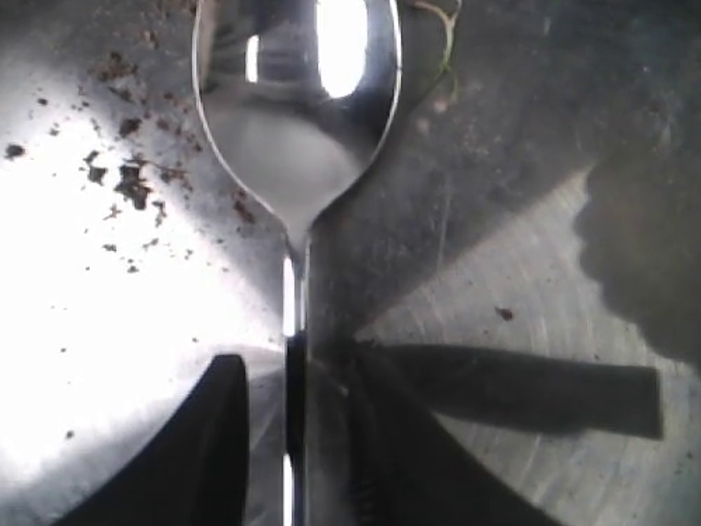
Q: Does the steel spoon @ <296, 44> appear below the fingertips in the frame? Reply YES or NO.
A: NO.
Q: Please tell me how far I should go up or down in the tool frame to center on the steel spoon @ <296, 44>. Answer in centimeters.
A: In the gripper frame, the vertical correction needed to align with the steel spoon @ <296, 44> is 5.8 cm up.
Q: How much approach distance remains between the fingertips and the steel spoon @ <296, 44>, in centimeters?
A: Counting only the direction the gripper points, the steel spoon @ <296, 44> is ahead of the jaw tips by 2.8 cm.
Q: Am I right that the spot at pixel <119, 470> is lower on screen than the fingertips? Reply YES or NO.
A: YES.
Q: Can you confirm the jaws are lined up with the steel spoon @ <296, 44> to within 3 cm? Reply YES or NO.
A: NO.
